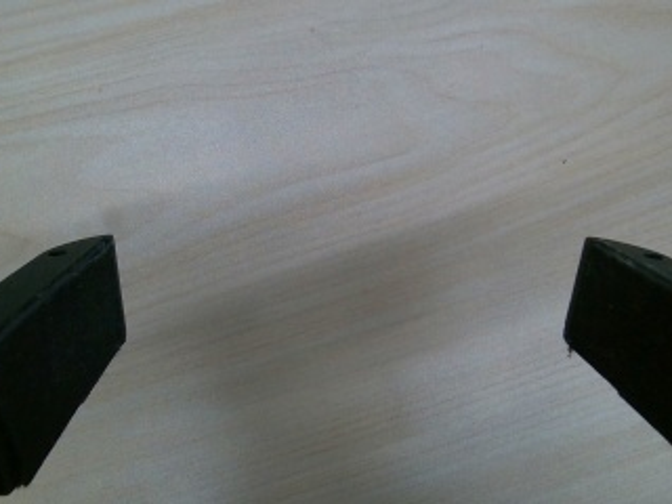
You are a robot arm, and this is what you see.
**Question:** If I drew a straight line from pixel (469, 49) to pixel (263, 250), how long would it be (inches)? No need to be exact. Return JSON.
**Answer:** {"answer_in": 4}

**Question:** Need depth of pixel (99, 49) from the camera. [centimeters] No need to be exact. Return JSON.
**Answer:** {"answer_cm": 14}

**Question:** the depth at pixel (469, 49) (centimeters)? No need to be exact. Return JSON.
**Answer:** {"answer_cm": 15}

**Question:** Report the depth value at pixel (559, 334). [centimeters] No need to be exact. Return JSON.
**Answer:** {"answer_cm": 14}

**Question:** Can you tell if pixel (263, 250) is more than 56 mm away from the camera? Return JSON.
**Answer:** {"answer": true}

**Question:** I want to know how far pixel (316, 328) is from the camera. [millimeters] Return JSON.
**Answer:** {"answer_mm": 135}

